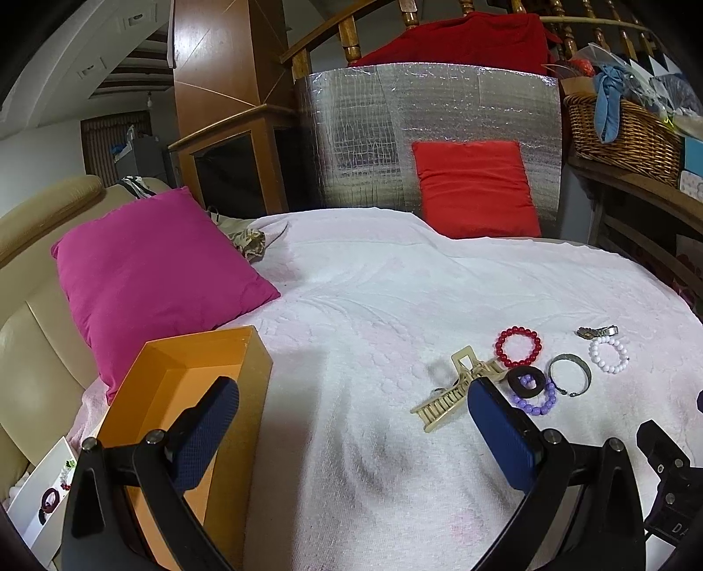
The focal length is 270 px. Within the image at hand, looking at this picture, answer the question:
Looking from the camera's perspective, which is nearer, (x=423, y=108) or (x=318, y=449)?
(x=318, y=449)

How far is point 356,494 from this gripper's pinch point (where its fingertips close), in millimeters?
137

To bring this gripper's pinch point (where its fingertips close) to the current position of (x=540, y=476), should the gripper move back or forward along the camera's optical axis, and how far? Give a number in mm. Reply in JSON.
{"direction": "back", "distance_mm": 85}

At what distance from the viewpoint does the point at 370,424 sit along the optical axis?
24.4 centimetres

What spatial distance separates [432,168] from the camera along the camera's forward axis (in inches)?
31.44

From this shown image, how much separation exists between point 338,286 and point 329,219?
21.4 centimetres

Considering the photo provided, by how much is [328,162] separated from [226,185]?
0.398 meters

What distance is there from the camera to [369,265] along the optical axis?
1.817 ft

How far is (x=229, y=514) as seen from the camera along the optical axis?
0.146 m

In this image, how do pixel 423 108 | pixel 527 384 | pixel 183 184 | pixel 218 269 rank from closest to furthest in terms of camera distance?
pixel 527 384, pixel 218 269, pixel 423 108, pixel 183 184

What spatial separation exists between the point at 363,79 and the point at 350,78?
45mm

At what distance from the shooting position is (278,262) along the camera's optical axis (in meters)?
0.597

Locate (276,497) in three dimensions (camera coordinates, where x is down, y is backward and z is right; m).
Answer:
(0.172, -0.184, -0.065)

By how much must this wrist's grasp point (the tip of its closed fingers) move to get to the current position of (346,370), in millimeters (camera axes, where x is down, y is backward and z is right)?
(46, -181, -5)

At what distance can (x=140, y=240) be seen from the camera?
1.184 ft

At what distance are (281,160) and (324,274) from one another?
0.518 m

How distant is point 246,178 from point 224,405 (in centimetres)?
91.6

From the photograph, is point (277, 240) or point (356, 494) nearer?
point (356, 494)

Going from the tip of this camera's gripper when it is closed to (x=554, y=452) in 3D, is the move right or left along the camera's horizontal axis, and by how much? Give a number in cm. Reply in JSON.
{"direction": "right", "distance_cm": 5.9}

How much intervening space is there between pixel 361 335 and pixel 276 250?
0.344m

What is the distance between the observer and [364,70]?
2.276 ft

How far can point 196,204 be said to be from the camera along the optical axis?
1.668 feet

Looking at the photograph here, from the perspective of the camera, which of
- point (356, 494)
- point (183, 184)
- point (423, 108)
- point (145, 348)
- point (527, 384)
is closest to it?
point (356, 494)

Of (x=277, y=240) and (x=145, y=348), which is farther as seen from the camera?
(x=277, y=240)

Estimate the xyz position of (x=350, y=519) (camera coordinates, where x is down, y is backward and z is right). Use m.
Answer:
(0.174, -0.164, 0.000)

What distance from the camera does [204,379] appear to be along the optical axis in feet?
1.036

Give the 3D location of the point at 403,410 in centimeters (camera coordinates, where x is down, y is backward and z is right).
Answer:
(11.1, -25.5, 5.4)
